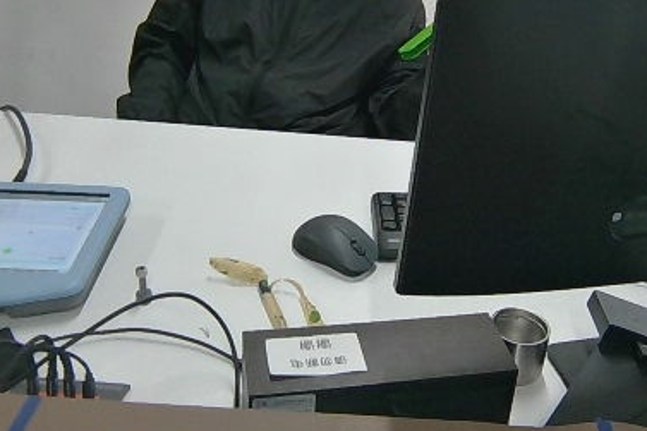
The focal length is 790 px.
The mouse at x=332, y=241, length end to end? I need it in inches.
3.7
Along the viewing direction, how far away is the keyboard at x=388, y=203? I need it in inches.
39.7
